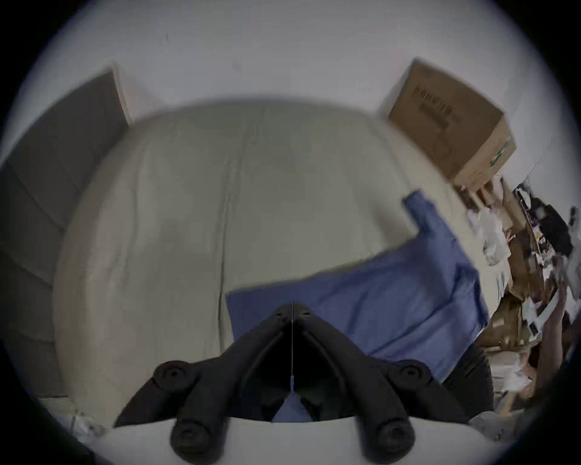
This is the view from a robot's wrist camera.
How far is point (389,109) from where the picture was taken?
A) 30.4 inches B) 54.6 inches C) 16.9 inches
A
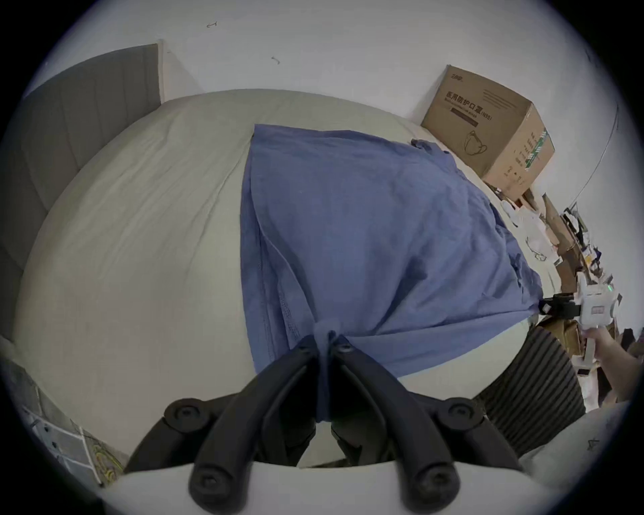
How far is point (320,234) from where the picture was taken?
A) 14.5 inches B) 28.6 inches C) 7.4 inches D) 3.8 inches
C
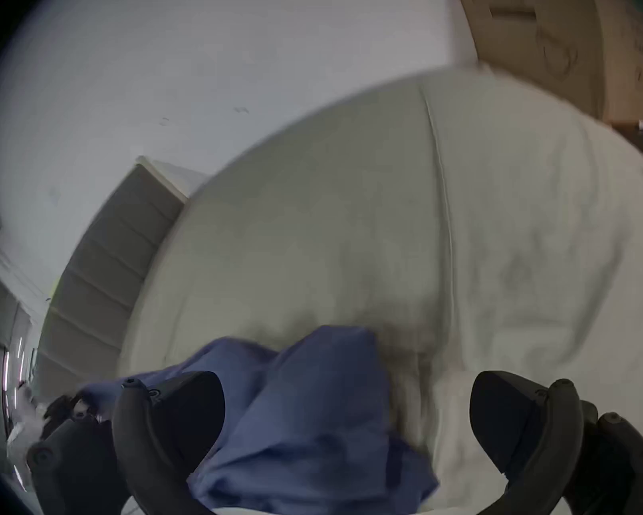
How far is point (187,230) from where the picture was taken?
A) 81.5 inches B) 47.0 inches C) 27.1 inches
C
